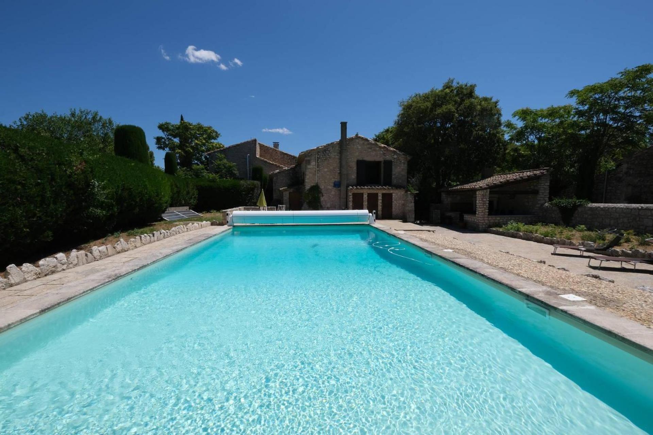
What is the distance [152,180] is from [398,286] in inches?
440

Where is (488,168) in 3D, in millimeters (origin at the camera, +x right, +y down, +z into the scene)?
(10976, -3306, 18906)

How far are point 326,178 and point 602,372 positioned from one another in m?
17.8

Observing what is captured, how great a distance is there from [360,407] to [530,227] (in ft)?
41.9

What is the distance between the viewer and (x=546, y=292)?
4.41 m

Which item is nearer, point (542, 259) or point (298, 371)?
point (298, 371)

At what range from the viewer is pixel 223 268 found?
742 cm

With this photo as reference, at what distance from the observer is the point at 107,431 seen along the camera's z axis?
231 cm

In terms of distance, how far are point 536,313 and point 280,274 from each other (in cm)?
505

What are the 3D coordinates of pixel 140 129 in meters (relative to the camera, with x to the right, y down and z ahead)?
(-9.49, -4.52, 14.28)

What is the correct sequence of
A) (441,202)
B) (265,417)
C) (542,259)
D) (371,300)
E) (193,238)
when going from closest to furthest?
(265,417)
(371,300)
(542,259)
(193,238)
(441,202)

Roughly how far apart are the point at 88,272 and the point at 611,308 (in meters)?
9.04

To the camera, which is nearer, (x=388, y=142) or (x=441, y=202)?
(x=441, y=202)

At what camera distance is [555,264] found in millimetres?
7227

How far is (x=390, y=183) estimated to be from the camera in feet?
66.6

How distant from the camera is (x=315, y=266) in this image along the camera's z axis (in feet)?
24.6

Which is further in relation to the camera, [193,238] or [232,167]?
[232,167]

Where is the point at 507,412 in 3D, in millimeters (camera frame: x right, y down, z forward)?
(1668, 1793, 2570)

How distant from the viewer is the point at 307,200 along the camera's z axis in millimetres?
19891

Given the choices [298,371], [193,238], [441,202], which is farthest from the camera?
[441,202]

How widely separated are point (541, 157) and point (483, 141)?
5.41 metres

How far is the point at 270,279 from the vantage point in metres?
6.43

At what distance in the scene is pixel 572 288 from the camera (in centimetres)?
473
